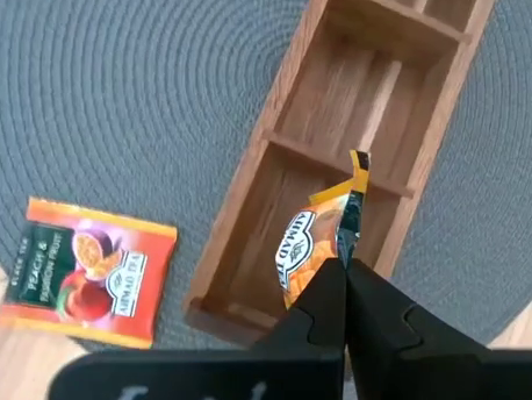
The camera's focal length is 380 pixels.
### the orange-yellow tea sachet seen at (83, 294), width
7.6 centimetres

### If you measured straight from the orange-yellow tea sachet seen at (83, 294) to the wooden tray seen at (372, 73) with a ruler, what would you get?
19.3 centimetres

### Compute the depth of the wooden tray in camera coordinates.
20.7 centimetres

